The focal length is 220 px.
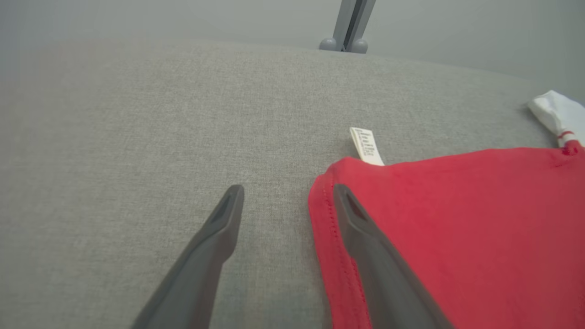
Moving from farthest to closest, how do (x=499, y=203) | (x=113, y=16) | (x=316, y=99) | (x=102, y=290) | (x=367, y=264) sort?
(x=113, y=16)
(x=316, y=99)
(x=499, y=203)
(x=102, y=290)
(x=367, y=264)

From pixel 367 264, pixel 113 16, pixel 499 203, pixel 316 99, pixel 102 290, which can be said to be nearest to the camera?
pixel 367 264

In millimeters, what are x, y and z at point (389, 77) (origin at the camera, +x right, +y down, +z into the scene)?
(107, -87, 242)

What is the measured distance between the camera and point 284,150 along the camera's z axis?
16.5cm

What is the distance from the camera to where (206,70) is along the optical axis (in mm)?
217

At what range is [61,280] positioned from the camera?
0.11 metres

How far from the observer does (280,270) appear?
11.9 cm

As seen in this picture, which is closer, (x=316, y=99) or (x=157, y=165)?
(x=157, y=165)

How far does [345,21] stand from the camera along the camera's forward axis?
48.0 centimetres

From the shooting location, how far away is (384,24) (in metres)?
0.49

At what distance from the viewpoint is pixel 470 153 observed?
0.17 m

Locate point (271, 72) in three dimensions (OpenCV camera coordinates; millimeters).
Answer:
(-20, -85, 224)

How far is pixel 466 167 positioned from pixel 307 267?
5.30 inches

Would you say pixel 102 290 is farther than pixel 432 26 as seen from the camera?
No

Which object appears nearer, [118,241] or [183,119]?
[118,241]

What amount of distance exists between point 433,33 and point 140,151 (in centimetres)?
61.9

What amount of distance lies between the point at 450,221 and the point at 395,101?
0.12 m

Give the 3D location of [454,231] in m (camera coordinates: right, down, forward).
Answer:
(0.098, 0.044, 0.132)

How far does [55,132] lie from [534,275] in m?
0.33

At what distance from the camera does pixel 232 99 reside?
0.633 feet

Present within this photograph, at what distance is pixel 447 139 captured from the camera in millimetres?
188

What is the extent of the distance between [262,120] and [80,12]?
579 millimetres

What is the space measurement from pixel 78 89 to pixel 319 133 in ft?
0.69
